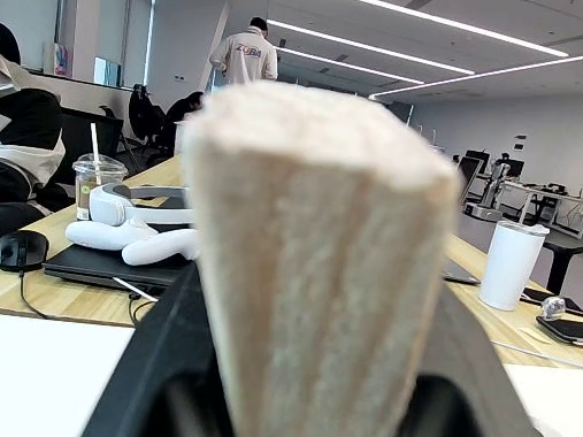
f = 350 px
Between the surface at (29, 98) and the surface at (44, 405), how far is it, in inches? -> about 32.7in
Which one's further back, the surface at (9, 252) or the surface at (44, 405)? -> the surface at (9, 252)
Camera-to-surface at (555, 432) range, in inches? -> about 14.9in
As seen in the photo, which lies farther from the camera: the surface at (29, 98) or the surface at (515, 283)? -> the surface at (29, 98)
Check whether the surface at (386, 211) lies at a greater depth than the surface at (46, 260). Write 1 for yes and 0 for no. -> 0
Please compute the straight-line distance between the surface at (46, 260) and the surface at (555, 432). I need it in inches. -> about 26.4in
